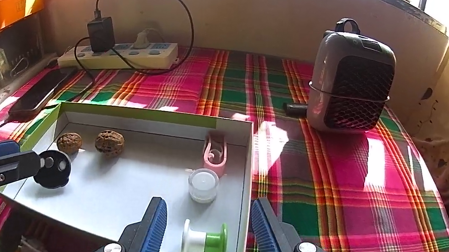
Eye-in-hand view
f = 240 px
**Question:** Not the length, the width: how wide is the jar (centimeters)? Return JSON.
**Answer:** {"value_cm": 2.5}

**Question:** For the log: distance between the jar located at (204, 184) and the spool located at (205, 238) (centimeters)? Return JSON.
**Answer:** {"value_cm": 5.3}

**Question:** Which sits in front relative to the camera, the spool or the jar? Return JSON.
**Answer:** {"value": "spool"}

